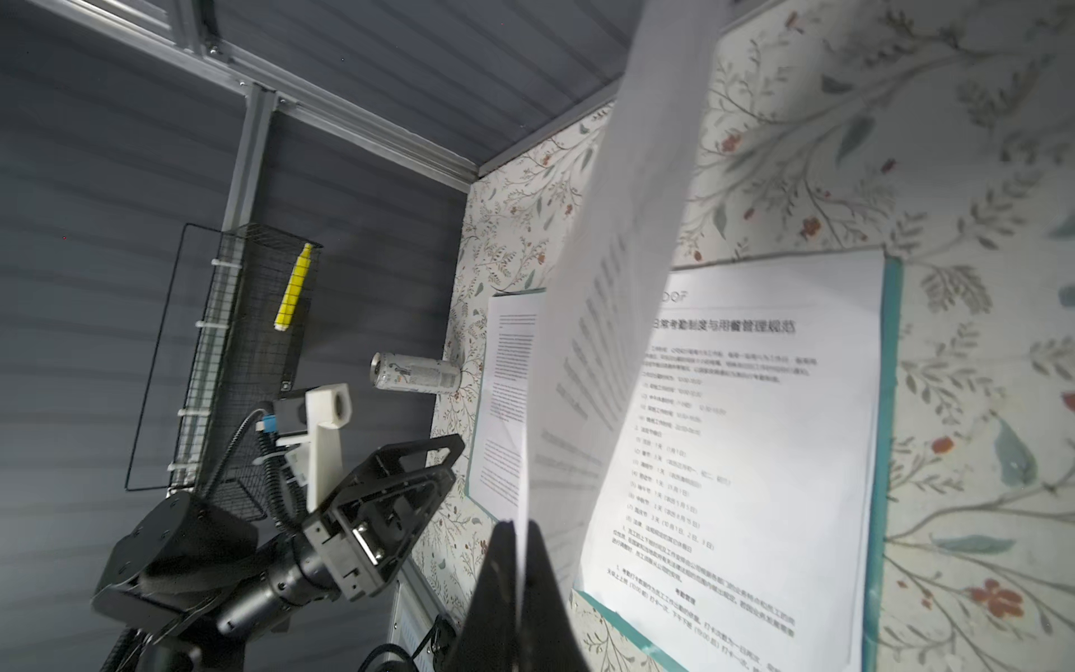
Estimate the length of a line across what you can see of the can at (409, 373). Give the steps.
Actual size ~ 14.9 cm
Opposite edges: (370, 369), (459, 379)
Apparent size = sqrt((459 - 370)**2 + (379 - 369)**2) = 90 px
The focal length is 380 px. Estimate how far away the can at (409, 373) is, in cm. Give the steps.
Depth = focal length * actual size / apparent size = 380 * 14.9 / 90 = 62.9 cm
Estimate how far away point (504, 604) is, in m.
0.066
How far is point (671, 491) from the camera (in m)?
0.328
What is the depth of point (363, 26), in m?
0.488
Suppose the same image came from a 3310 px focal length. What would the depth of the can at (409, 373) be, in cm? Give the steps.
Depth = focal length * actual size / apparent size = 3310 * 14.9 / 90 = 548.0 cm
